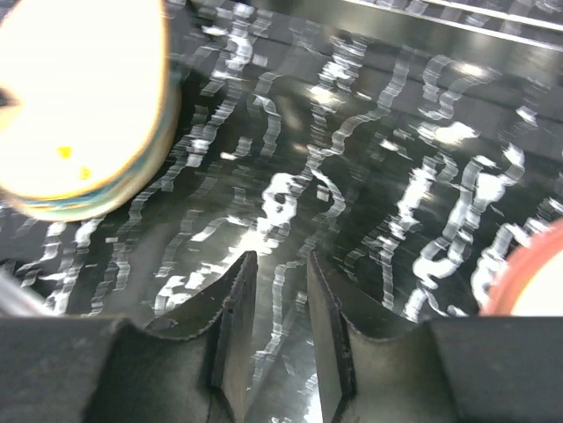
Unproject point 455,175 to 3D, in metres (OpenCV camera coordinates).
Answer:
(0.129, -0.030, 0.259)

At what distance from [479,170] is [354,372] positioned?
0.250 m

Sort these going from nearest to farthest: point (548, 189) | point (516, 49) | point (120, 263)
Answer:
point (516, 49), point (548, 189), point (120, 263)

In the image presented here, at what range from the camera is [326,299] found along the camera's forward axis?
0.092 meters

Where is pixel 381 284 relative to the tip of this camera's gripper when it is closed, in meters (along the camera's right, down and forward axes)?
(0.074, 0.032, 0.107)

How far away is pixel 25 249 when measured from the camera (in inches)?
13.13

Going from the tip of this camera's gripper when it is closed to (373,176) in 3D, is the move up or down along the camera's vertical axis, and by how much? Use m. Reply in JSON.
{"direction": "up", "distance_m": 0.050}

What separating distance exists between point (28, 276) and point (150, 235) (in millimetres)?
135

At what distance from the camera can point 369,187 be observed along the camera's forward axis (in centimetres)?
27.2

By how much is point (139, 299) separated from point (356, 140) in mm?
229

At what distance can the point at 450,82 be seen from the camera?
27.4cm

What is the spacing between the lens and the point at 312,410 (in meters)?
0.250

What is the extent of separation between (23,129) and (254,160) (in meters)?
0.211

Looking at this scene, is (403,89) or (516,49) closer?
(516,49)

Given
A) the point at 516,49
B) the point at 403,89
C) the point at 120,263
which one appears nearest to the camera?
the point at 516,49

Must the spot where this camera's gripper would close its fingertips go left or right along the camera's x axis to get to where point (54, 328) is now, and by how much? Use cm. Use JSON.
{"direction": "left", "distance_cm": 2.1}

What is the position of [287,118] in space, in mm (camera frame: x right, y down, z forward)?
(2, -84, 298)

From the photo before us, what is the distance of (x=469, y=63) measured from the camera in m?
0.273

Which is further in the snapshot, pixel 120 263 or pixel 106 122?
pixel 120 263

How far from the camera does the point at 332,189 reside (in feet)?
0.913

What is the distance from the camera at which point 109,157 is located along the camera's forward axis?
26.4cm

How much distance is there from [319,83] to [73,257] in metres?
0.276

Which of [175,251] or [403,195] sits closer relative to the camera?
[403,195]

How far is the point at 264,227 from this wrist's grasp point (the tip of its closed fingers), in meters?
0.137

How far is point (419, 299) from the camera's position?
0.817ft

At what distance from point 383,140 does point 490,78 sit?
95 mm

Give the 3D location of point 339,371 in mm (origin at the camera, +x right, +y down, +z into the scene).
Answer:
(10, 28, 61)
